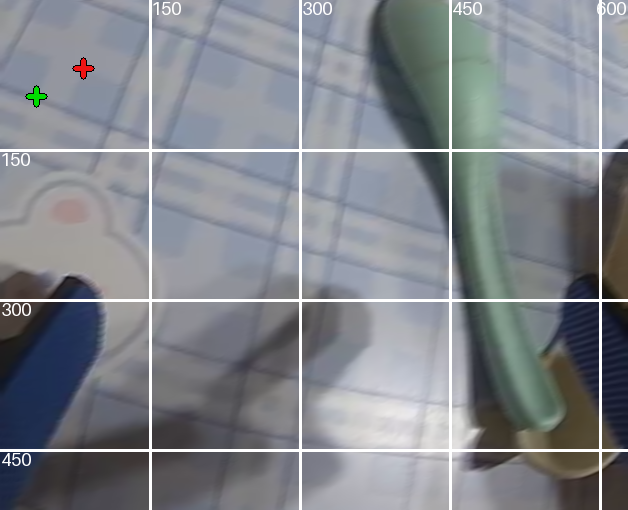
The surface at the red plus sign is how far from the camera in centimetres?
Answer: about 14.6 cm
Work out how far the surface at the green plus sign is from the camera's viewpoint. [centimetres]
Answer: about 14.0 cm
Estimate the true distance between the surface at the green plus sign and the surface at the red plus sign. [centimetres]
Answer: about 1.5 cm
